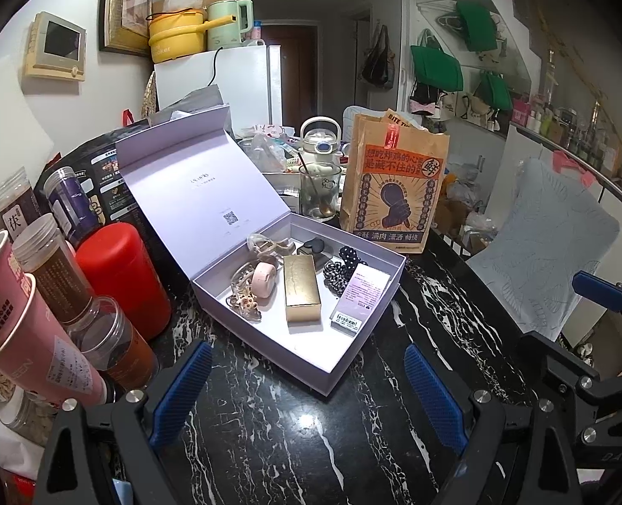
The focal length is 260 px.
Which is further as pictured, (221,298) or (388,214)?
(388,214)

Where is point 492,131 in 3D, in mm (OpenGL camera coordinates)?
(1545, 1068, -1632)

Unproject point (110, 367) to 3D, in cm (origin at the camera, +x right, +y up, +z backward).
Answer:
(-21.5, -11.8, -19.3)

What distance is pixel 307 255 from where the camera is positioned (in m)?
0.395

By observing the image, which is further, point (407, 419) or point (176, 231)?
point (176, 231)

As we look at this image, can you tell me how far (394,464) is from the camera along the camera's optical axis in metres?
0.192

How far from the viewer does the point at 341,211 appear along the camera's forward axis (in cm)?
49.8

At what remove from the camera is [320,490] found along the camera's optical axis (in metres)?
0.173

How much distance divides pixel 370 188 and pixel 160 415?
0.392m

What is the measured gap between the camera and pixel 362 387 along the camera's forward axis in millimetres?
270

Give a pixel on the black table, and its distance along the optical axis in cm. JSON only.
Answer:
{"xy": [291, 448], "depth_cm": 21.2}

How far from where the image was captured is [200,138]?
0.412 metres

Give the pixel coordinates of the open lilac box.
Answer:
(328,364)

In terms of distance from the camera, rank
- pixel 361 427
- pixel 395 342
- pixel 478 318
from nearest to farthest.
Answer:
1. pixel 361 427
2. pixel 395 342
3. pixel 478 318

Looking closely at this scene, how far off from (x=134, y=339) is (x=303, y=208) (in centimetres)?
41.4

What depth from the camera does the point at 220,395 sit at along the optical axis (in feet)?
0.842

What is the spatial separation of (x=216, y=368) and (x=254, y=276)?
0.437 ft

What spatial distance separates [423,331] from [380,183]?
0.233 metres

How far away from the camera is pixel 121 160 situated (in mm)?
300
